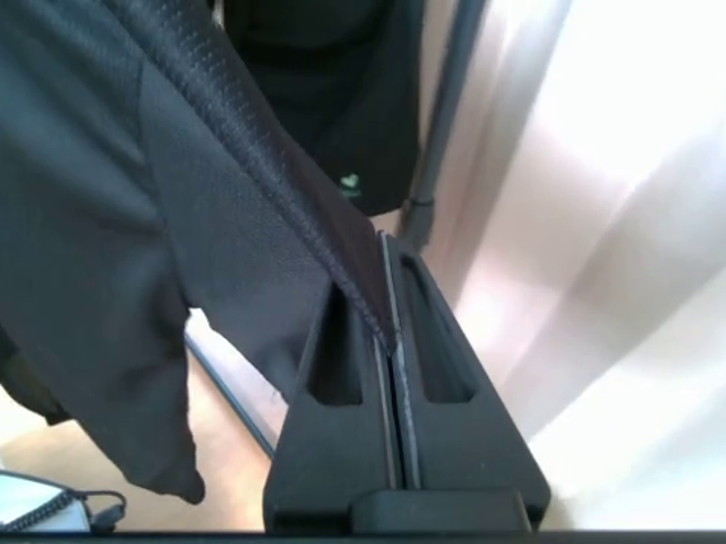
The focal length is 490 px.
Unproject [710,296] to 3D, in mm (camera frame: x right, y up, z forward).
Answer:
(356, -26, 515)

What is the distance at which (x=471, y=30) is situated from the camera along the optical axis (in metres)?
0.313

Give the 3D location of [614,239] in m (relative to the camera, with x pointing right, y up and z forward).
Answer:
(0.290, 0.038, 0.577)

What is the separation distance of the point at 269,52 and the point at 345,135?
0.133 meters

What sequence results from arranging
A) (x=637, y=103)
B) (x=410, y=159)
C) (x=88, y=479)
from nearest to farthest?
(x=637, y=103)
(x=410, y=159)
(x=88, y=479)

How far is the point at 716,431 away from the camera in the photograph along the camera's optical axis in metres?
0.593

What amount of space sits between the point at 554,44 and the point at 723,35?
13.9cm

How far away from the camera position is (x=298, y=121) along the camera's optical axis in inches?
24.48

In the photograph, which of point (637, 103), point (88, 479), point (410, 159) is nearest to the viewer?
point (637, 103)

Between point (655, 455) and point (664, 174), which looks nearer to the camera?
point (664, 174)

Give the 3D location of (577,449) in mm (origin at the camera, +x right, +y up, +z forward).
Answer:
(342, -285, 796)

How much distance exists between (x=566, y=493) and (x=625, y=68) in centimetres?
72.8

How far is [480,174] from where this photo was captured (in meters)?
0.680

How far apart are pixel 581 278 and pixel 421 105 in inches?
11.87

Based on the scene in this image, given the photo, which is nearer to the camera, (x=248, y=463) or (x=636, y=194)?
(x=636, y=194)

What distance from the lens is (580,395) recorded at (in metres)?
0.719

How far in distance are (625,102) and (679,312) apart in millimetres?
236

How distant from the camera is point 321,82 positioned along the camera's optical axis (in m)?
0.604

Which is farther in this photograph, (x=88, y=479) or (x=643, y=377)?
(x=88, y=479)

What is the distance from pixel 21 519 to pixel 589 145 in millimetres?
898

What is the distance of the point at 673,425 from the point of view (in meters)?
0.640

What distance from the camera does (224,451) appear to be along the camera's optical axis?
1060 mm

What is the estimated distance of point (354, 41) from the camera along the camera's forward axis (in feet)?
1.864
